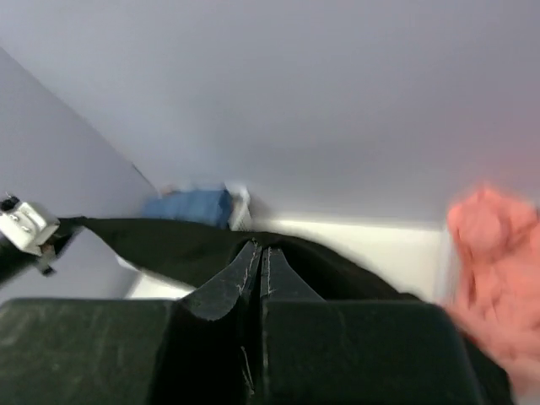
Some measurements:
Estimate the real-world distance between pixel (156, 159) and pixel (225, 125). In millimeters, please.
About 324 millimetres.
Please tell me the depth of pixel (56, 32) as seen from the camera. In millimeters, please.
About 617 millimetres.
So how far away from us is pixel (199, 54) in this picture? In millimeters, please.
About 532 millimetres.
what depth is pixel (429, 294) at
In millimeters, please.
About 597 millimetres.
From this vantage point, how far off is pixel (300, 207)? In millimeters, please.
About 806 millimetres.
